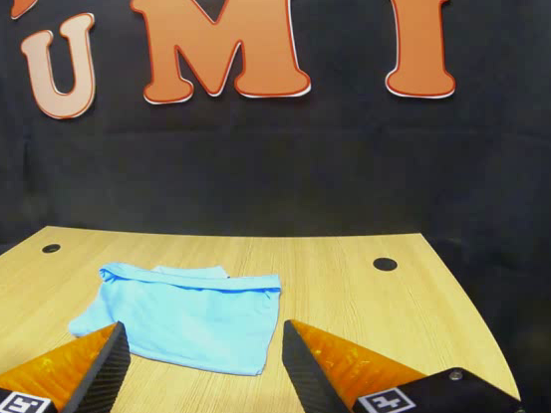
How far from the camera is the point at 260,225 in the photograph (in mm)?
762

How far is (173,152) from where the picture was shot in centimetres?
68.8

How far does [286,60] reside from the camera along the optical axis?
1.846 feet

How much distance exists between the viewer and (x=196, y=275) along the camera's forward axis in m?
0.597

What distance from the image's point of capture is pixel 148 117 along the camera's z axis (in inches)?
25.60

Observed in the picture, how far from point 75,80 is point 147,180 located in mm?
351

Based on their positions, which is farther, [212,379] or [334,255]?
[334,255]

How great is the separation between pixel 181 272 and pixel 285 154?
0.350m

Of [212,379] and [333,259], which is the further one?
[333,259]

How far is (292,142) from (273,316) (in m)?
0.389

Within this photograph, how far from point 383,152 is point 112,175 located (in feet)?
2.141

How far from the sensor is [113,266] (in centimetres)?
58.2

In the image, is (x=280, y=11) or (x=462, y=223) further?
(x=462, y=223)

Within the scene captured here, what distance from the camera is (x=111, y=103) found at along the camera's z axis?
63.6cm

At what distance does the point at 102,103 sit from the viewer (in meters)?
0.638

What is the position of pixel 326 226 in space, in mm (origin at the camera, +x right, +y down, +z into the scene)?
(121, 53, 748)

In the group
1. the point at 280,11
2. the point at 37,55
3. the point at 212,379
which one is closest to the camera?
the point at 212,379

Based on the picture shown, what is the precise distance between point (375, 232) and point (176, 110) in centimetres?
55.5

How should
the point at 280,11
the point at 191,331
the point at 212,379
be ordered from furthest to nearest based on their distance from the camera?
the point at 280,11 > the point at 191,331 > the point at 212,379

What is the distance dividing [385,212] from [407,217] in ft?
0.197

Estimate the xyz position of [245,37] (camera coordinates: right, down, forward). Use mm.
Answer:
(-41, -373, 543)

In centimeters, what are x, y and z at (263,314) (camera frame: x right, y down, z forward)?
(-1.2, 19.8, 49.1)

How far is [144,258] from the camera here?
66.6 cm
